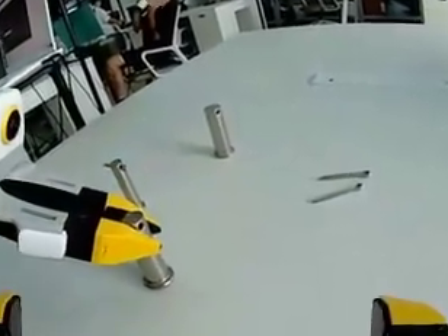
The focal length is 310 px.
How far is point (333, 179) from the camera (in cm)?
28.0
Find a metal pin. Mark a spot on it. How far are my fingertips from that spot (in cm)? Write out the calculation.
Where the fingertips would meet: pixel (190, 306), depth ~ 12.5 cm
Metal pin: pixel (214, 114), depth ~ 35.0 cm
Forward = object depth - fingertip depth = 35.0 - 12.5 = 22.5 cm
Right of the fingertips ~ 3.4 cm
Down from the fingertips ~ -12.1 cm
Straight-line distance = sqrt(forward**2 + right**2 + down**2) = sqrt(22.5**2 + 3.4**2 + (-12.1)**2) = 25.8 cm
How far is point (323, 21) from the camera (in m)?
3.96
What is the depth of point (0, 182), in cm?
20.5
